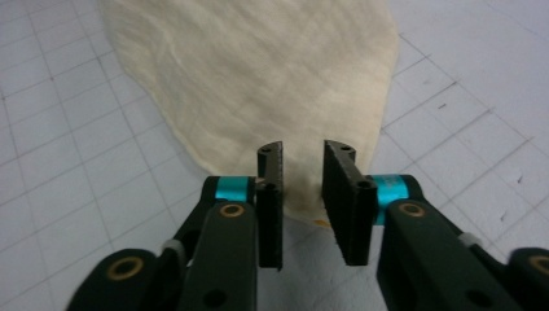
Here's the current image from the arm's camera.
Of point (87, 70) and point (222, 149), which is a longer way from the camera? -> point (87, 70)
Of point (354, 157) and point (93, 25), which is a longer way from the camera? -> point (93, 25)
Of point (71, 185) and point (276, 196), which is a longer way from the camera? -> point (71, 185)
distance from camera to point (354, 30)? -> approximately 14.0 cm
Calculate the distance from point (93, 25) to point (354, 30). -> approximately 14.6 cm
